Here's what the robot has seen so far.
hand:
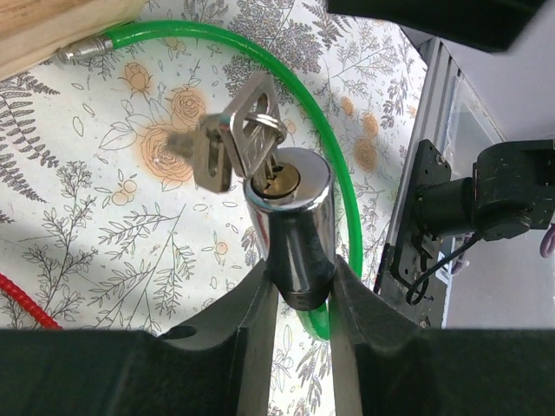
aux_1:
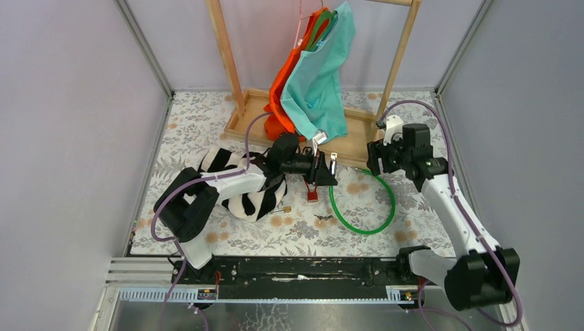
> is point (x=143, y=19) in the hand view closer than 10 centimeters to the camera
nope
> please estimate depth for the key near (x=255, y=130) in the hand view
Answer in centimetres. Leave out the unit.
8.8
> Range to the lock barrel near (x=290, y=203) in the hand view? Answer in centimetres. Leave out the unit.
9.8
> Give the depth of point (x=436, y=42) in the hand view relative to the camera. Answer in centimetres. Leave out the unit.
56.8
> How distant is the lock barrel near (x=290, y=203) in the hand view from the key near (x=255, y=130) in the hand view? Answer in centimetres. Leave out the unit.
2.1
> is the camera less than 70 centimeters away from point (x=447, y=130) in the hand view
yep
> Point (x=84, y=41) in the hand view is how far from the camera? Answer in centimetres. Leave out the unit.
24.0
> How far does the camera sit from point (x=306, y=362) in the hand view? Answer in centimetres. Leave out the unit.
30.4
